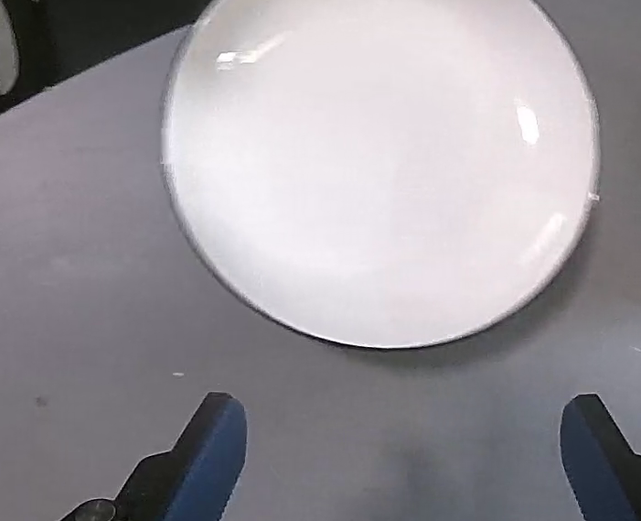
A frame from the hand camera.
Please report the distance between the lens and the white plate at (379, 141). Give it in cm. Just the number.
22.9
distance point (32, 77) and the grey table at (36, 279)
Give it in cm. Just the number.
32.8
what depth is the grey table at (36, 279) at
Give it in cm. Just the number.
23.7
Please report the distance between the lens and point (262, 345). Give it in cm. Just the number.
23.5
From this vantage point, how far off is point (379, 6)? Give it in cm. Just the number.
21.3
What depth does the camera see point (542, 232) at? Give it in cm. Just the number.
20.8
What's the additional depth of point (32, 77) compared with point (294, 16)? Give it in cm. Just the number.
25.4
